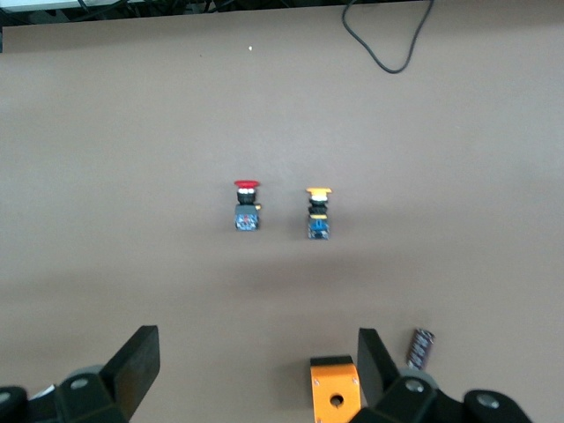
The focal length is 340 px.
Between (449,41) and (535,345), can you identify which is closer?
(449,41)

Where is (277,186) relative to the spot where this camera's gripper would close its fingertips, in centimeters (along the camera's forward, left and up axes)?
(39.4, 0.1, 10.3)

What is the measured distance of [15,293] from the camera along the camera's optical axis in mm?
585

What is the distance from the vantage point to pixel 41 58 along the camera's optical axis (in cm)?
54.6

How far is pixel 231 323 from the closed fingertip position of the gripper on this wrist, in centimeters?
44.4

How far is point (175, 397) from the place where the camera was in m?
0.597

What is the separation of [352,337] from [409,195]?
257 mm

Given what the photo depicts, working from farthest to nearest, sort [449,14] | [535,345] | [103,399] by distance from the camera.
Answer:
[535,345] → [449,14] → [103,399]

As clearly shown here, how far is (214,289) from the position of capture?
57.6 centimetres

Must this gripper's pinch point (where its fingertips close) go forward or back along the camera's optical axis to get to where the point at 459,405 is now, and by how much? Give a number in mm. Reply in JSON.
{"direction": "back", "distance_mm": 62}

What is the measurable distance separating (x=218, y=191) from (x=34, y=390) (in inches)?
19.22

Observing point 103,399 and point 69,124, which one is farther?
point 69,124

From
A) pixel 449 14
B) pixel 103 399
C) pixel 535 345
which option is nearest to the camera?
pixel 103 399

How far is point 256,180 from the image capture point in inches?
21.93

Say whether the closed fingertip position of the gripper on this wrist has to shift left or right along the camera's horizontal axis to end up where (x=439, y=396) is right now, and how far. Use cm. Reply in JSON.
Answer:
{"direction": "right", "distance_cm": 5.8}

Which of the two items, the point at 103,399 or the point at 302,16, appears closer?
the point at 103,399

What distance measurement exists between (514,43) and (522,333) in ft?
1.551

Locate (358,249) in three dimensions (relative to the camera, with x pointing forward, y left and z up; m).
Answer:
(0.564, -0.122, -0.061)

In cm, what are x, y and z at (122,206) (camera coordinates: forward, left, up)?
(56.6, 26.9, 1.0)

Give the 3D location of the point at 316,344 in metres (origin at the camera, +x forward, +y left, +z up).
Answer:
(0.581, -0.055, -0.224)

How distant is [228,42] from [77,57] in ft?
0.811

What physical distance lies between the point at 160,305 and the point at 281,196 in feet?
0.914

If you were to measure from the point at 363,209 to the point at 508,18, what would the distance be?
1.214 ft

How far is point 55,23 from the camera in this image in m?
0.541

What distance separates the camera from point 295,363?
0.585 metres

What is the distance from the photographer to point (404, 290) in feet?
1.865

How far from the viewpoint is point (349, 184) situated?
1.819 feet
